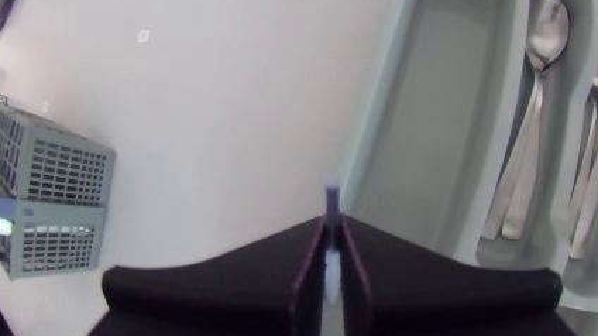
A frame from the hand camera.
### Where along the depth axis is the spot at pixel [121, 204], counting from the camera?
Close to 0.300 m.

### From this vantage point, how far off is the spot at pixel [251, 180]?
About 0.256 m from the camera.

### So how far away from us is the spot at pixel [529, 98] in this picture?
Maybe 0.191 m.

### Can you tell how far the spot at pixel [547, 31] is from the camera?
Looks like 0.173 m.

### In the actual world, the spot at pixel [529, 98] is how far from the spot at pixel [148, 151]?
Close to 0.340 m.

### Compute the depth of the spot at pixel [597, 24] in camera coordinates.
That's 0.134 m.

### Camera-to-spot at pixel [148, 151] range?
0.295 m or so.

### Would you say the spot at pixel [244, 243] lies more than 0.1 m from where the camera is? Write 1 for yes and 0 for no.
1

